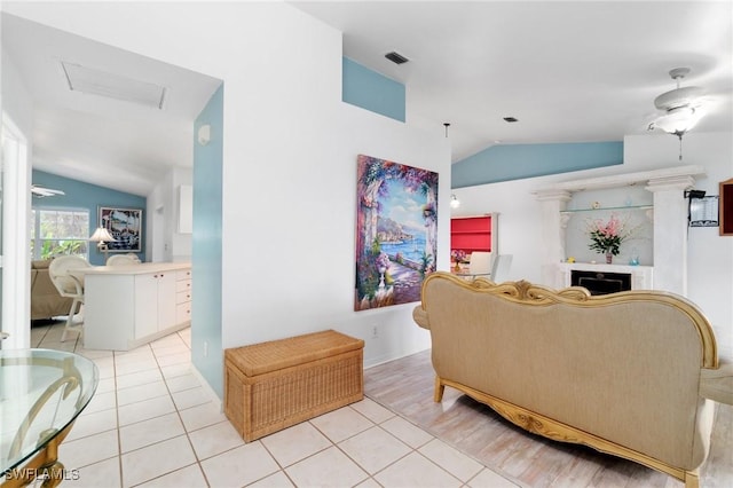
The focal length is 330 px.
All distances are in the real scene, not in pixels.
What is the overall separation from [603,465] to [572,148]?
18.4 feet

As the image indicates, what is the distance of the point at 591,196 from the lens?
5.59 meters

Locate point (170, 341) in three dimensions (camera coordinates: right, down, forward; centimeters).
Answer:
(-245, 122, 407)

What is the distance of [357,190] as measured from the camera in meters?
3.16

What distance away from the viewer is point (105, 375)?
3.00 meters

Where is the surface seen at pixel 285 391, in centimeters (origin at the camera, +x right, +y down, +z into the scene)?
(-54, 98, 218)

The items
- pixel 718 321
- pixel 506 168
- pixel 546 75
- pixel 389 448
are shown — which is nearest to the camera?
pixel 389 448

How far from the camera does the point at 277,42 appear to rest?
2.64 m

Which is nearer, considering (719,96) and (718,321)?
(719,96)

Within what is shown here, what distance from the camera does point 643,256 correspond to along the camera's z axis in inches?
197

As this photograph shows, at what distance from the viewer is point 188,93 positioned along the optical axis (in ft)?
8.56

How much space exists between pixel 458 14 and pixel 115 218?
10.2m

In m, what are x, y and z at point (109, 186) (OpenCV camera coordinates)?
(-6.87, -1.54, 8.69)

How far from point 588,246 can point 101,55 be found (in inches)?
262

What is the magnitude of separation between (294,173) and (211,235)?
0.83 meters

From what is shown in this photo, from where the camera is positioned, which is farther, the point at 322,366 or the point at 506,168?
the point at 506,168

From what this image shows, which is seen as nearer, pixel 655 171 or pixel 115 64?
pixel 115 64

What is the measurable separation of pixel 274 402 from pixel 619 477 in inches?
78.2

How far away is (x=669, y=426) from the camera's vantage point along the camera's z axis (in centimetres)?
152

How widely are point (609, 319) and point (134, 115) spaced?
4019mm

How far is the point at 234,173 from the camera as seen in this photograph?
238 cm

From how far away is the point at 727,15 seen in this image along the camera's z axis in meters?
2.21

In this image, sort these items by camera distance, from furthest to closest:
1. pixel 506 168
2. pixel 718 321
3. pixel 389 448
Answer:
pixel 506 168, pixel 718 321, pixel 389 448
